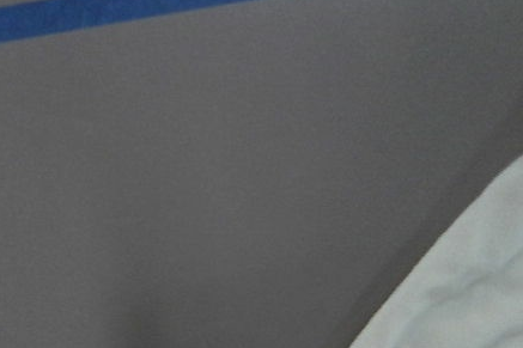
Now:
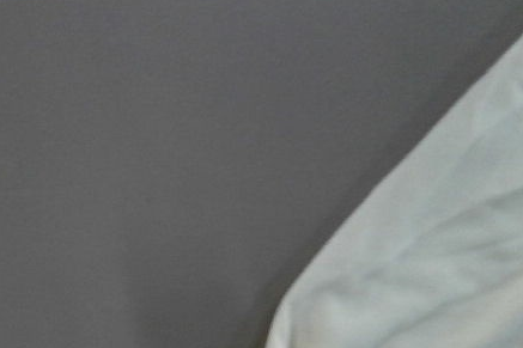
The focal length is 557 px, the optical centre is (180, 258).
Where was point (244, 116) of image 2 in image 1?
[336, 135]
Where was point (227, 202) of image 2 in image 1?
[323, 222]
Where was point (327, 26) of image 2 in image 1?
[416, 41]
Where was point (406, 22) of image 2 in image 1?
[496, 32]
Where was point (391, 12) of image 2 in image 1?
[481, 23]
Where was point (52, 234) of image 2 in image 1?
[150, 261]
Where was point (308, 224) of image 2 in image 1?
[405, 241]
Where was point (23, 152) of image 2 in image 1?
[120, 181]
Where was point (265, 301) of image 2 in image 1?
[364, 322]
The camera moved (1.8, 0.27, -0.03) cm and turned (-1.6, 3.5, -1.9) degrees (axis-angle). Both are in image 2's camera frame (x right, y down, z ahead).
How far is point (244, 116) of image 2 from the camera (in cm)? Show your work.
Same point in image 1: (336, 135)
Lens distortion: small
With the camera's turn undone = (336, 135) rotated by (1.6, -3.5, 1.9) degrees = (305, 125)
Shift in x = 305 - 244 = 61 px
Pixels from centre = 305 - 180 = 125 px
Depth = (focal length * move right - pixels from centre * move ahead) / shift = (557 * 1.8 - 125 * (-0.03)) / 61 = (1002.6 - (-3.75)) / 61 = 1006.35 / 61 = 16.5 cm
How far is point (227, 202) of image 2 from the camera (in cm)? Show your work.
Same point in image 1: (323, 222)
Lens distortion: small
With the camera's turn undone = (323, 222) rotated by (1.6, -3.5, 1.9) degrees = (289, 211)
Shift in x = 289 - 227 = 62 px
Pixels from centre = 289 - 180 = 109 px
Depth = (focal length * move right - pixels from centre * move ahead) / shift = (557 * 1.8 - 109 * (-0.03)) / 62 = (1002.6 - (-3.27)) / 62 = 1005.87 / 62 = 16.2 cm
